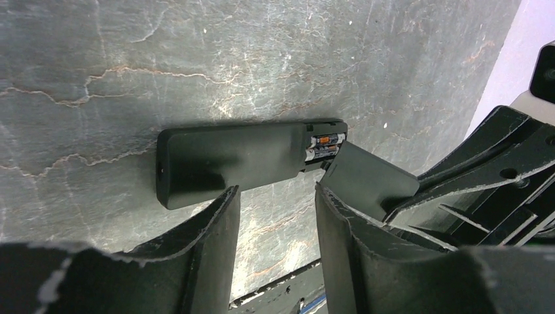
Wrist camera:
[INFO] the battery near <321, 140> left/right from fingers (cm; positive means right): 3.1
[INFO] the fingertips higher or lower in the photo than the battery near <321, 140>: lower
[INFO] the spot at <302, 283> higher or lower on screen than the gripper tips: lower
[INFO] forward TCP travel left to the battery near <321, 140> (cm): 5.9
